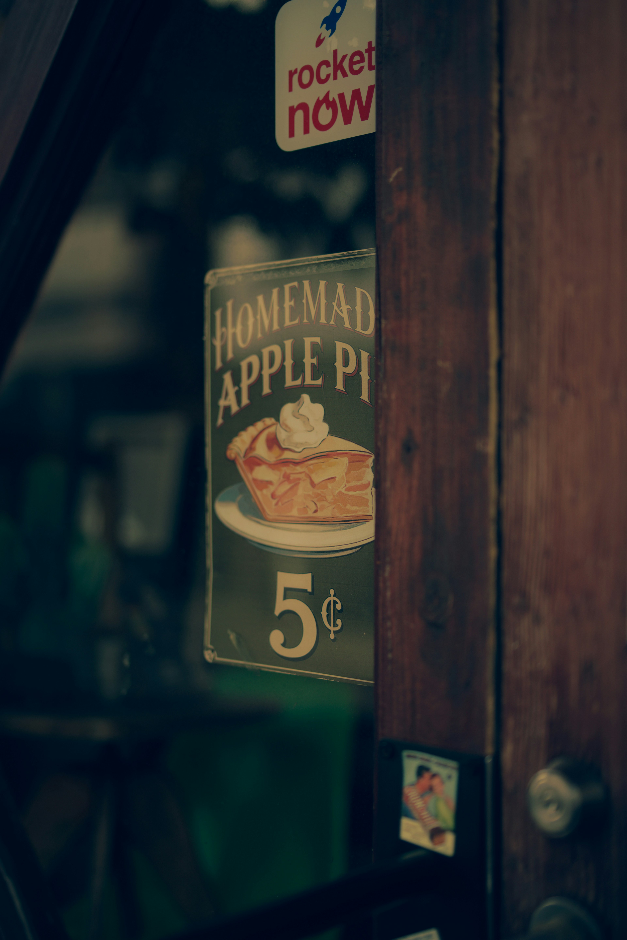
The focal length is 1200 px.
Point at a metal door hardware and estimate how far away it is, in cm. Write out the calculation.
Pixel: (566, 798)
Endpoints: (529, 813), (603, 782)
Size in the image = sqrt((603 - 529)^2 + (813 - 782)^2) = 80 px
Real size ≈ 5.0 cm
Distance = focal length * real size / size in the image = 1200 * 5.0 / 80 = 75.0 cm
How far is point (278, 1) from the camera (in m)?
1.09
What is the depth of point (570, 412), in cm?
76.5
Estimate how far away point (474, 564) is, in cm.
80.6
